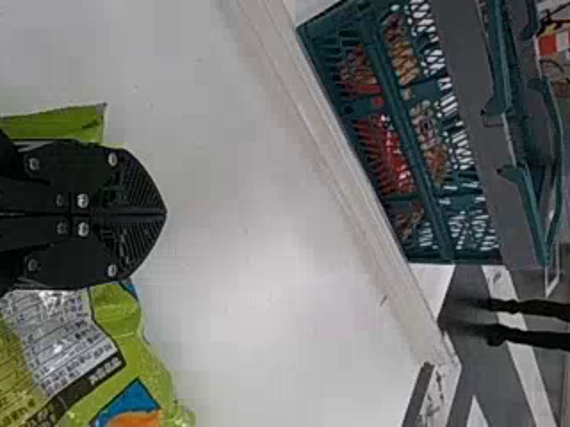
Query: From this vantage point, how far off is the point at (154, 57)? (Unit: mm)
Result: 259 millimetres.
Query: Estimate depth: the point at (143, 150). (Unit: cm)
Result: 24.9 centimetres.
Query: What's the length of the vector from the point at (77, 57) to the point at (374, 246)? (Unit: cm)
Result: 31.8 centimetres.
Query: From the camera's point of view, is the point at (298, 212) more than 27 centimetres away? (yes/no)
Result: Yes.
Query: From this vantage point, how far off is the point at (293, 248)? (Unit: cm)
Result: 35.0 centimetres.
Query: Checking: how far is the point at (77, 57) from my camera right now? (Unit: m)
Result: 0.223 metres.
